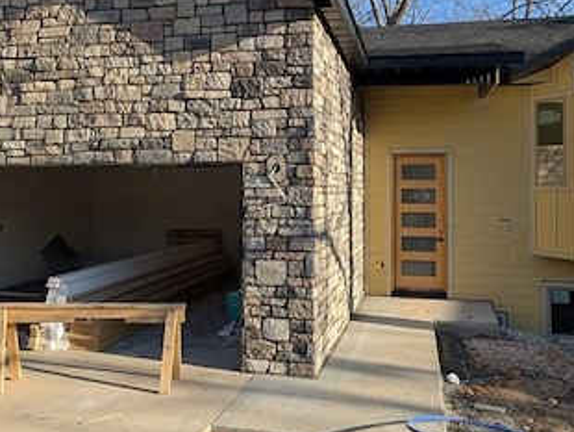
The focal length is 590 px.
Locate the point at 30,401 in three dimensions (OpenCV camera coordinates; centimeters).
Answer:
(-202, 145, 486)

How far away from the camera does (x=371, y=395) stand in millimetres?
4846

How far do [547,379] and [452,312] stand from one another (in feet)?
6.78

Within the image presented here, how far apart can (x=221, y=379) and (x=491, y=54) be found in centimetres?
488

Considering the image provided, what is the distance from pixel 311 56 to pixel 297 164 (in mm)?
965

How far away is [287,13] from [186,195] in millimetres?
7210

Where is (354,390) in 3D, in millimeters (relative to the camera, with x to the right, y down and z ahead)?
(573, 1434, 4984)

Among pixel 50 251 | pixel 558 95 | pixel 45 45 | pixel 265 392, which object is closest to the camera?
pixel 265 392

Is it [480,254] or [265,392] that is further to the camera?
[480,254]

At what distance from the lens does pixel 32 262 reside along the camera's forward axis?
10.1 m

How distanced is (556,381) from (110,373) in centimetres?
428

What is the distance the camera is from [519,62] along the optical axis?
695cm

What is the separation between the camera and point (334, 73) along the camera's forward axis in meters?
6.28

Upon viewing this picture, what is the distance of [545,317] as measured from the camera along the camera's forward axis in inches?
330

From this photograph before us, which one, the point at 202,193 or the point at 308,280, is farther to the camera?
the point at 202,193

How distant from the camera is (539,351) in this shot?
687cm

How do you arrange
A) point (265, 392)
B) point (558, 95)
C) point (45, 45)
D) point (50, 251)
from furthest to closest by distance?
1. point (50, 251)
2. point (558, 95)
3. point (45, 45)
4. point (265, 392)

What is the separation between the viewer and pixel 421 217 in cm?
878

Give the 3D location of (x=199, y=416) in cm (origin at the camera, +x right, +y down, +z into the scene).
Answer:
(-64, 147, 450)

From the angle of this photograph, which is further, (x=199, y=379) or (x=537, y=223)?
(x=537, y=223)

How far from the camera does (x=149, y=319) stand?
16.7 ft

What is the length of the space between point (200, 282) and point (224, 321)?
245cm

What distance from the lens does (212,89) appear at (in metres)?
5.40
